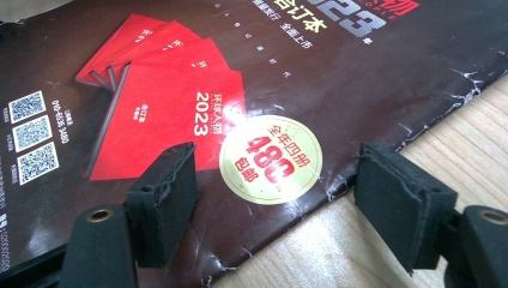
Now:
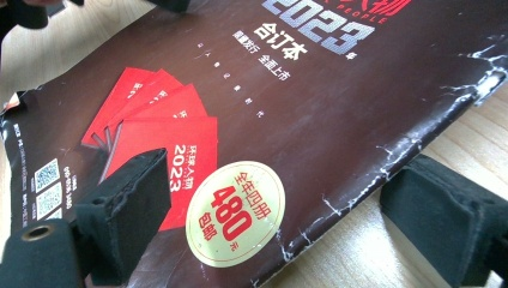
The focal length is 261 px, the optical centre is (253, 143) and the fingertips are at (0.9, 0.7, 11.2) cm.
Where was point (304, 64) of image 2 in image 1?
[325, 38]
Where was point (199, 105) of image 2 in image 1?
[220, 58]
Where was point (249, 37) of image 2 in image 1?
[270, 6]
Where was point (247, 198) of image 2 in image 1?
[285, 148]
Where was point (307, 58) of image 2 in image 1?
[327, 33]
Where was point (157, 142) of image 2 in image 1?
[175, 88]
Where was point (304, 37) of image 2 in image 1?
[323, 15]
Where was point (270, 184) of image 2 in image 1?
[306, 138]
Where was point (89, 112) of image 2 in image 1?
[85, 49]
